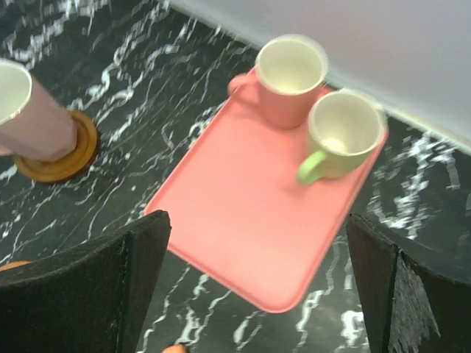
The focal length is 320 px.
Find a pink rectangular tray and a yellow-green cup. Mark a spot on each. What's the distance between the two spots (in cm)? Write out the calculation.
Pink rectangular tray: at (255, 222), depth ≈ 40.9 cm
Yellow-green cup: at (346, 124), depth ≈ 39.0 cm
Offset in the image plane ≈ 16.6 cm
Depth offset = 40.9 − 39.0 = 1.9 cm
Distance = √(offset in the image plane² + depth offset²) = √(16.6² + 1.9²) = 16.7 cm
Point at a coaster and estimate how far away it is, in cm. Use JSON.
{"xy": [45, 172], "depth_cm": 41.6}
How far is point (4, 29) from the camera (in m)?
0.505
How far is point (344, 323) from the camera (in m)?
0.374
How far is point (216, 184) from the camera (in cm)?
42.4
